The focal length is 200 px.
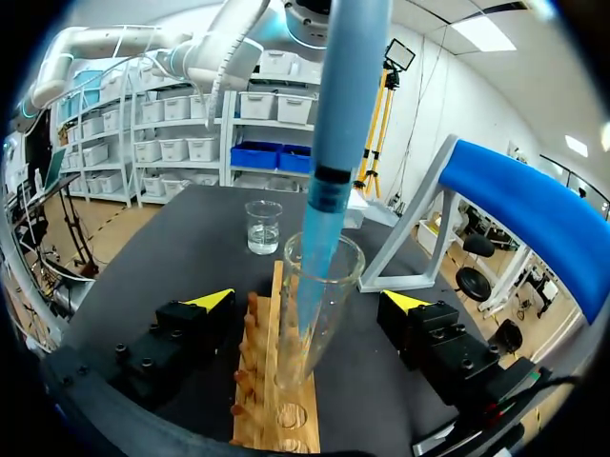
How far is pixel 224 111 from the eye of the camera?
1421mm

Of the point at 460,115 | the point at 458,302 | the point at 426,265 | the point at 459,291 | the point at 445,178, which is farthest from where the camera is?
the point at 460,115

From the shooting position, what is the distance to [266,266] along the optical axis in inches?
13.24

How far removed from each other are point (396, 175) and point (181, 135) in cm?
266.9

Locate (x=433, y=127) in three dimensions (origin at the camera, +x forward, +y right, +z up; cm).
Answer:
(205.9, 163.0, 125.9)

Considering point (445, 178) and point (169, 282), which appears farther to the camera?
point (169, 282)

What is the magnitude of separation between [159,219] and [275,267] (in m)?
0.376

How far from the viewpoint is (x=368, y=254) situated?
16.07 inches

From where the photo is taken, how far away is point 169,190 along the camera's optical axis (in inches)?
67.27

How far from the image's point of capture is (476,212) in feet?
7.327

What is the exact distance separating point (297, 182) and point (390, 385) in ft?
6.748

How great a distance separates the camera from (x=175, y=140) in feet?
4.877

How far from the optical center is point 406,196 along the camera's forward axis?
8.318ft

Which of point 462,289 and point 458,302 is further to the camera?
point 462,289

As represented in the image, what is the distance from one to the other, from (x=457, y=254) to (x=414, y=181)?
44.53 inches

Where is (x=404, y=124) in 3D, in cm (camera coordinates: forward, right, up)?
(203.0, 115.5, 119.4)

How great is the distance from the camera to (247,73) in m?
0.232
